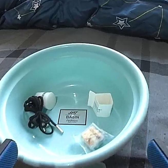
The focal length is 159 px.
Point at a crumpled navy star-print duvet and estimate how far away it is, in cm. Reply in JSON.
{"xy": [86, 1], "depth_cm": 49.3}
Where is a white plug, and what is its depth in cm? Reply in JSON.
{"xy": [48, 99], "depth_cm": 32.7}
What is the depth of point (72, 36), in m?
0.552
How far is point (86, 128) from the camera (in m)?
0.305
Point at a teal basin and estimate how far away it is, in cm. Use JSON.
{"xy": [4, 83], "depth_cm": 28.1}
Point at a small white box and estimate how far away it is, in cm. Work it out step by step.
Position in the image: (103, 105)
Opposite edges: (98, 116), (101, 92)
Size in the image = √((101 − 98)² + (116 − 92)²) = 24 px
Real size ≈ 4.9 cm
Distance = focal length × real size / size in the image = 159 × 4.9 / 24 = 32.5 cm
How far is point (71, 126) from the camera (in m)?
0.310
